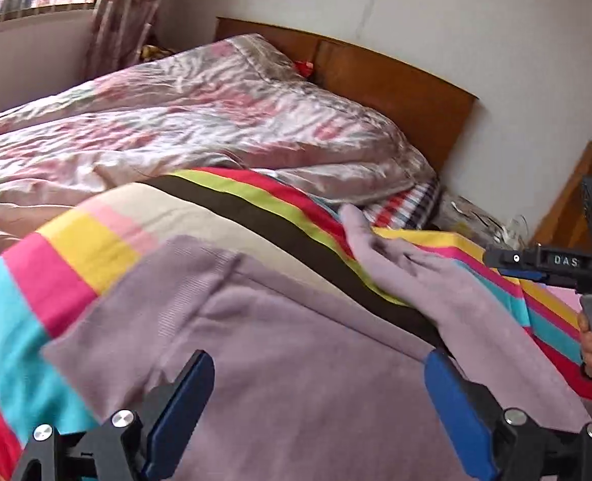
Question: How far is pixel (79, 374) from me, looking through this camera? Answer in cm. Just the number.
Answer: 13.0

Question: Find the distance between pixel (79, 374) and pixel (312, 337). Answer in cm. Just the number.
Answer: 14.4

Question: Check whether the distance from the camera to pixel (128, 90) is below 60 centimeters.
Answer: no

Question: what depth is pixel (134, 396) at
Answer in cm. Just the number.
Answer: 13.1

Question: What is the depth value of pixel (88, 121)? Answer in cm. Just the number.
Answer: 78.0

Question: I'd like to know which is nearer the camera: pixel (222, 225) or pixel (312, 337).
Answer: pixel (312, 337)

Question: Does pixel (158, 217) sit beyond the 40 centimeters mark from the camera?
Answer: no

